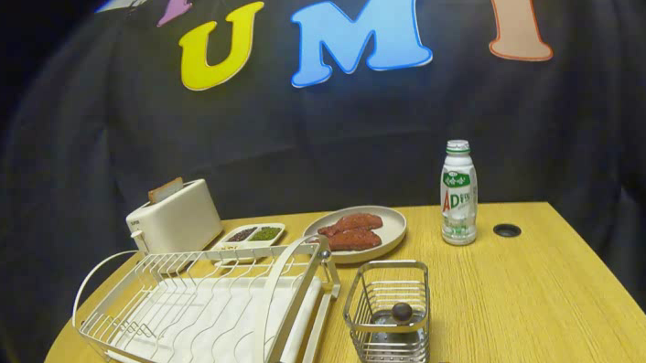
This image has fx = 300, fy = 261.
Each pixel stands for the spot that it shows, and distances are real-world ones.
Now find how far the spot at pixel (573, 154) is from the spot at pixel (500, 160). 19.7 centimeters
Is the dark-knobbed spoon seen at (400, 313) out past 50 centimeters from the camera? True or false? false
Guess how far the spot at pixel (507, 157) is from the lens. 60.9 centimeters
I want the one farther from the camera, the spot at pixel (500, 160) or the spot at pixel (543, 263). the spot at pixel (500, 160)
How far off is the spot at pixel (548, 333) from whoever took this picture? 21.4 centimeters
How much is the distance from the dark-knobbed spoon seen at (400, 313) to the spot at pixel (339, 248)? 28.6 centimeters
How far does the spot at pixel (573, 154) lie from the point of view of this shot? 54.7 centimeters
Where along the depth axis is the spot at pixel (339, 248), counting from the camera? 53.8 centimeters
